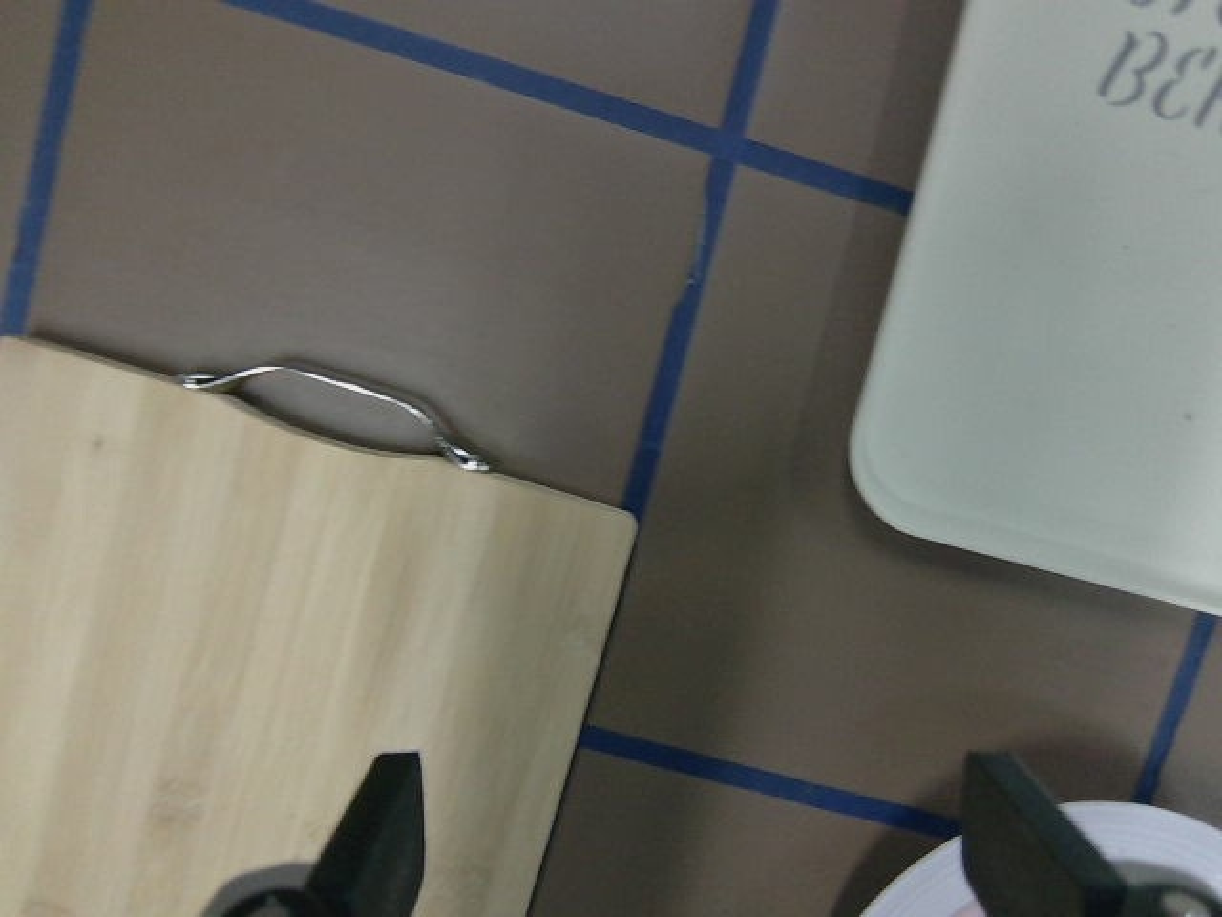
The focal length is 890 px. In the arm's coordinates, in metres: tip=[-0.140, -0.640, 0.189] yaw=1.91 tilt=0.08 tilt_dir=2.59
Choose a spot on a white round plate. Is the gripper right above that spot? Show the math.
White round plate: pixel (1152, 845)
Going straight down, the gripper lands at: (623, 579)
Gap right in the picture ≈ 0.200 m
Gap up in the picture ≈ -0.106 m
Picture right, in the arm's axes = (cos(yaw), sin(yaw)) = (cos(1.91), sin(1.91)) = (-0.333, 0.943)
Picture up, in the arm's axes = (-sin(yaw), cos(yaw)) = (-0.943, -0.333)
Move = gap right × picture right + gap up × picture up = 0.200 × (-0.333, 0.943) + (-0.106) × (-0.943, -0.333) = (0.033, 0.224) m
Target = tip + move = (-0.140, -0.640) + (0.033, 0.224) = (-0.107, -0.416) m
Distance to move = √(0.033² + 0.224²) = 0.226 m
Lined up (within 0.02 m)? 0.226 ≥ 0.02, so no
